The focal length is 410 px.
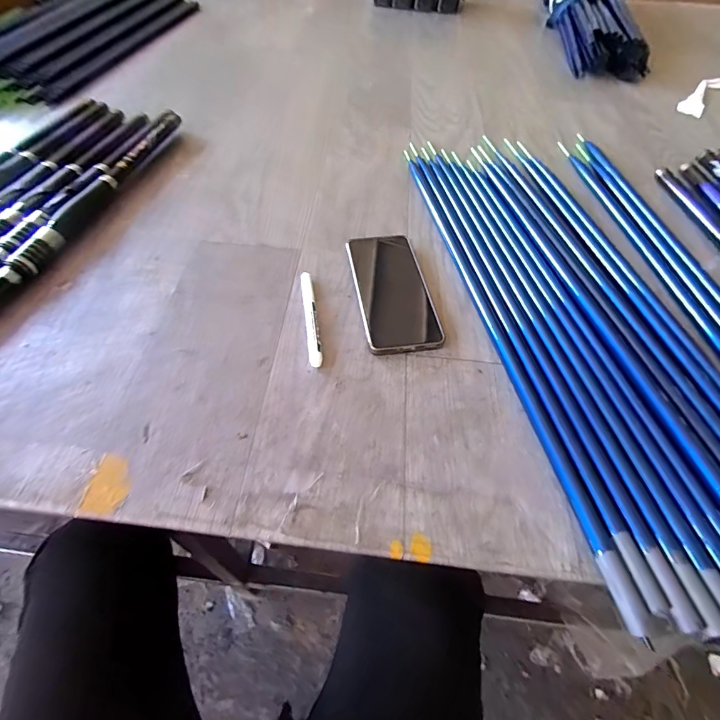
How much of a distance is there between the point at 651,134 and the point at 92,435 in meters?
0.91

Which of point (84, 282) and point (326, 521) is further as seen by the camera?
point (84, 282)

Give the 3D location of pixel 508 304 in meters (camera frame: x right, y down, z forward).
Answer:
(0.157, -0.061, 0.447)

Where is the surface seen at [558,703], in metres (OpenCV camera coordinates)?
(0.398, 0.690, 0.903)

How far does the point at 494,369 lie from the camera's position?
399 millimetres

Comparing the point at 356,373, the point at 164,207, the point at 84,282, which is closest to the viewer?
the point at 356,373

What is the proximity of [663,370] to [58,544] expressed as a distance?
0.64 m

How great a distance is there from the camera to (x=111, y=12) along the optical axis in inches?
33.02

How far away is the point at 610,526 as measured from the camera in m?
0.32

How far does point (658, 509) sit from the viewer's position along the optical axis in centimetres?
32.8

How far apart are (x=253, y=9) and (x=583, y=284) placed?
1041mm

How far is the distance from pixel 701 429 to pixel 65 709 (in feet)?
2.05

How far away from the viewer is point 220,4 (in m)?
0.95

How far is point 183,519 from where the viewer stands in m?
0.31

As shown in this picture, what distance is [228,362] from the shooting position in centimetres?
39.3

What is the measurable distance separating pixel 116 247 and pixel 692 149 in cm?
86.4

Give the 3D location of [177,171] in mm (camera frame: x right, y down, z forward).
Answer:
(-261, -269, 558)

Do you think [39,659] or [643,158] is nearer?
[39,659]

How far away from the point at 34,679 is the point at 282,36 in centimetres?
115.4

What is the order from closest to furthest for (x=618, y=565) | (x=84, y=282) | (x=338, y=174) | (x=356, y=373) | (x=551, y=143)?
1. (x=618, y=565)
2. (x=356, y=373)
3. (x=84, y=282)
4. (x=338, y=174)
5. (x=551, y=143)

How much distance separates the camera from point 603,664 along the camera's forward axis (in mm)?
904

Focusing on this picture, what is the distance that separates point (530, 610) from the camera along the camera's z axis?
850mm

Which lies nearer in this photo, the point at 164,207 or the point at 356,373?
the point at 356,373
